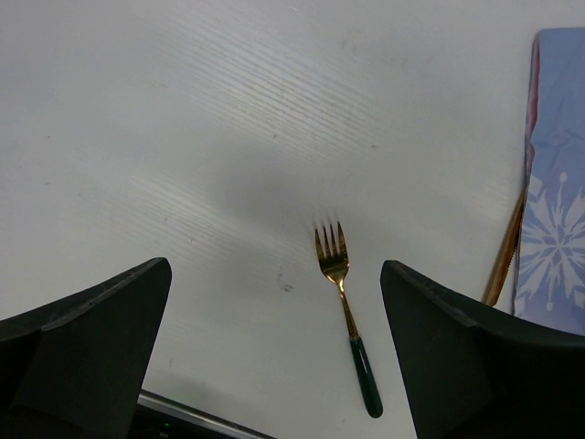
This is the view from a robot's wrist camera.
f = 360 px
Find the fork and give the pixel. (343, 293)
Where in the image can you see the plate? I don't see the plate anywhere in the frame.
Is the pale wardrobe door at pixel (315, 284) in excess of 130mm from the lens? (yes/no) I don't see a pale wardrobe door.
